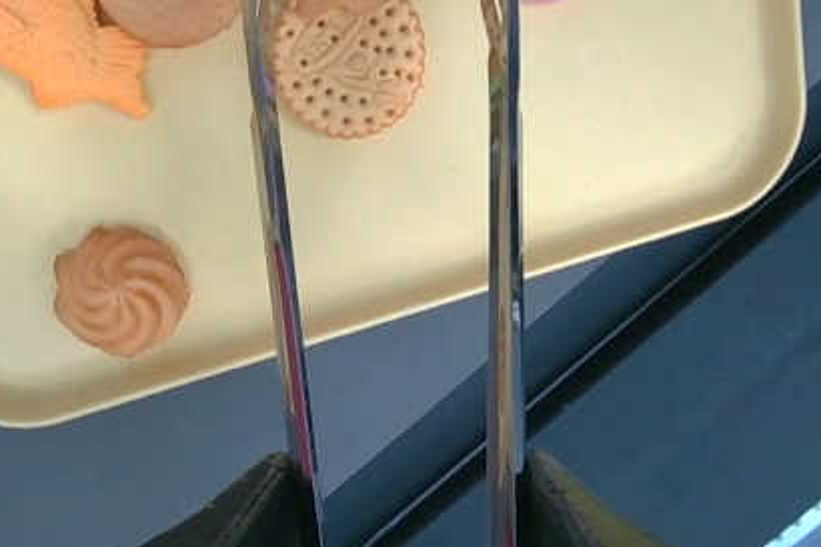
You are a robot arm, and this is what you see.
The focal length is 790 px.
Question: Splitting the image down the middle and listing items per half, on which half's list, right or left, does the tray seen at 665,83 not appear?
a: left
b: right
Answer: a

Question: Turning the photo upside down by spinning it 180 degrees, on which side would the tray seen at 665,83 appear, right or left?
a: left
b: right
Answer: a

